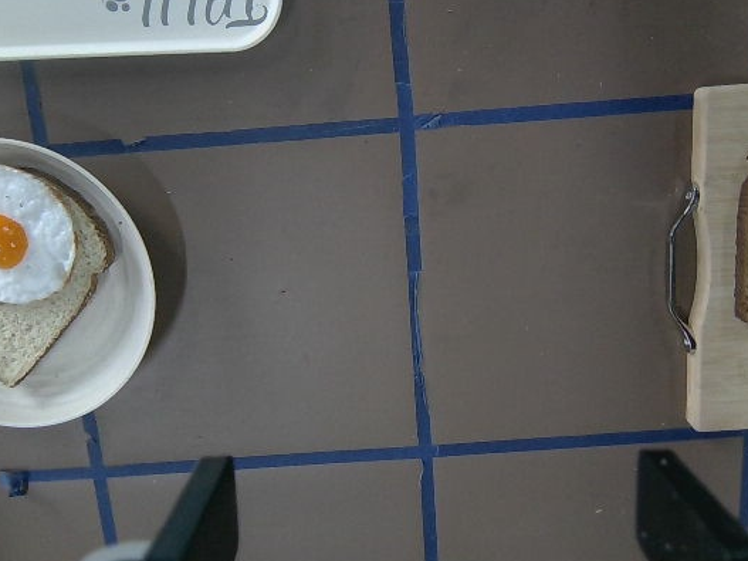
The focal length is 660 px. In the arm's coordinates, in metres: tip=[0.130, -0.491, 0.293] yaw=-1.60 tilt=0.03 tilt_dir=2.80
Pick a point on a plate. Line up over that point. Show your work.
Plate: at (98, 354)
Spot straight below the gripper: (406, 251)
Gap right in the picture: about -0.219 m
Gap up in the picture: about -0.067 m
Picture right, in the arm's axes = (cos(yaw), sin(yaw)) = (cos(-1.60), sin(-1.60)) = (-0.029, -1.000)
Picture up, in the arm's axes = (-sin(yaw), cos(yaw)) = (1.000, -0.029)
Move = gap right * picture right + gap up * picture up = -0.219 * (-0.029, -1.000) + (-0.067) * (1.000, -0.029) = (-0.061, 0.221) m
New position = tip + move = (0.130, -0.491) + (-0.061, 0.221) = (0.069, -0.270) m
Distance to move = sqrt((-0.061)^2 + 0.221^2) = 0.229 m
Lined up already (within 0.02 m)? 0.229 >= 0.02, so no
